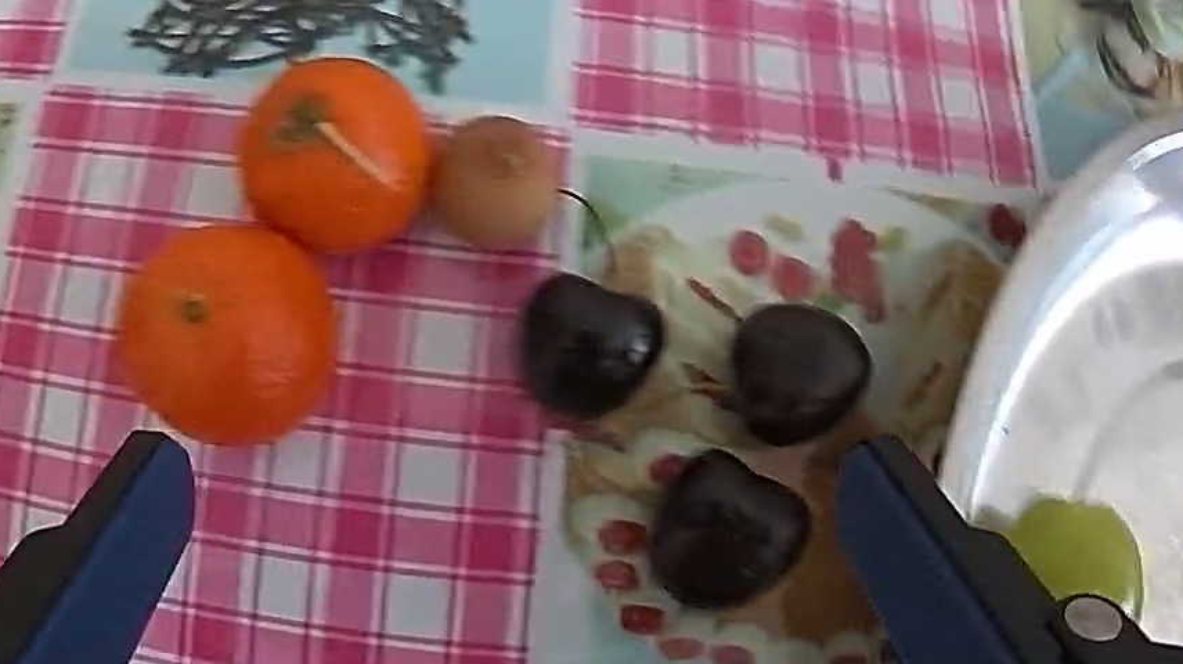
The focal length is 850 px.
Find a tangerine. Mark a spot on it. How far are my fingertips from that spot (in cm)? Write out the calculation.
Where the fingertips would meet: pixel (508, 431), depth: about 13.1 cm
Tangerine: pixel (224, 342), depth: about 13.3 cm
Forward = object depth - fingertip depth = 13.3 - 13.1 = 0.2 cm
Right of the fingertips: about -4.7 cm
Down from the fingertips: about -1.3 cm
Distance = sqrt(forward^2 + right^2 + down^2) = sqrt(0.2^2 + (-4.7)^2 + (-1.3)^2) = 4.9 cm
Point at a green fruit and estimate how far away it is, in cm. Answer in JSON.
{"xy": [1078, 548], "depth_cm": 13.0}
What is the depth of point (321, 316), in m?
0.145
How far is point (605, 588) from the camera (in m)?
0.155
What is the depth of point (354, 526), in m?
0.156
